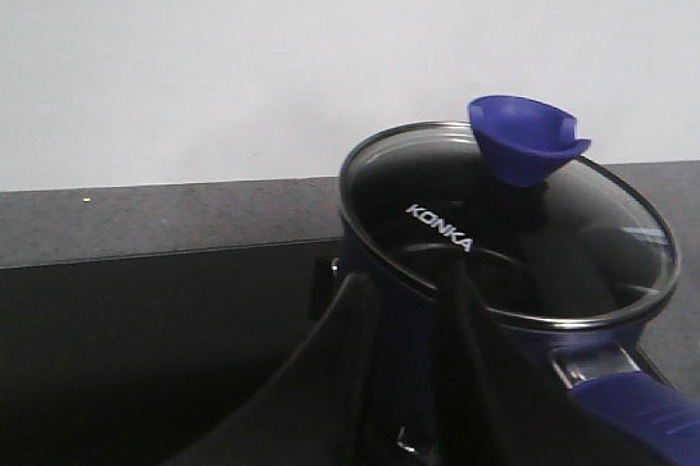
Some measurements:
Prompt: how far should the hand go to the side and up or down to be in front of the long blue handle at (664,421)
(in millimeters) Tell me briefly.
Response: About 87 millimeters right and 91 millimeters down.

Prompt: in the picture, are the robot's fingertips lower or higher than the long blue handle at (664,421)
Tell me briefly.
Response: In the picture, the robot's fingertips appear higher than the long blue handle at (664,421).

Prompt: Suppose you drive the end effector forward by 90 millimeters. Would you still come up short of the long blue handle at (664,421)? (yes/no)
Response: No

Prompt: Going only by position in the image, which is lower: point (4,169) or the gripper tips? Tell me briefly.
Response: The gripper tips are lower in the image.

